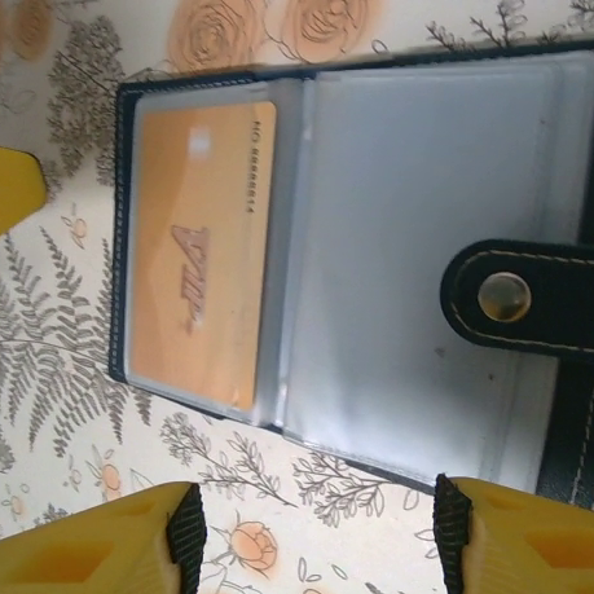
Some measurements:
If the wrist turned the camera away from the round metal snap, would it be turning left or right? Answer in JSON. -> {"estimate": "left"}
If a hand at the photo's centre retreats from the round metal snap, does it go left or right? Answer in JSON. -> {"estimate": "left"}
